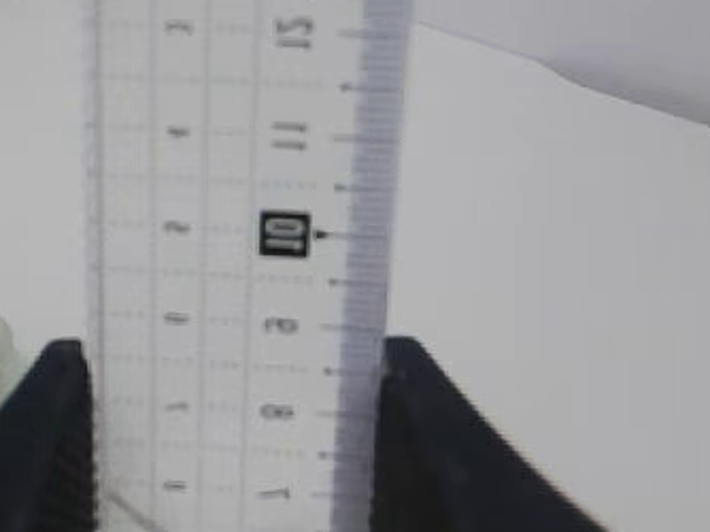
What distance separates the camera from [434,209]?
65.8 cm

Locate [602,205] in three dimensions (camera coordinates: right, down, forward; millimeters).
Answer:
(157, -40, 691)

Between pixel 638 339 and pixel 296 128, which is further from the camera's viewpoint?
pixel 638 339

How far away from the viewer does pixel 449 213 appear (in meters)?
0.656

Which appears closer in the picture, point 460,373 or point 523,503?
point 523,503

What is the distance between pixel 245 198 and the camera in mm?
101

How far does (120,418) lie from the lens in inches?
4.40

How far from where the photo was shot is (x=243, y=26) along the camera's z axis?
95mm

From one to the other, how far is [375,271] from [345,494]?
0.026 meters

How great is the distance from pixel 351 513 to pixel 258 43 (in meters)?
0.052

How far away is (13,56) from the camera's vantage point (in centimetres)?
75.6

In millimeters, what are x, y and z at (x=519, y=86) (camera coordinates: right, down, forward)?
(130, -143, 838)

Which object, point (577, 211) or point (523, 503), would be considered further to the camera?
point (577, 211)

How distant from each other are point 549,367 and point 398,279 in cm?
9.4

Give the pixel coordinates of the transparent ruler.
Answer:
[251,105]

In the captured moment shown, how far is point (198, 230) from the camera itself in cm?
10.2

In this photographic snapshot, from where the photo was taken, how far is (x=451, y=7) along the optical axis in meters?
0.906

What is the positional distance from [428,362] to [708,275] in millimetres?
563
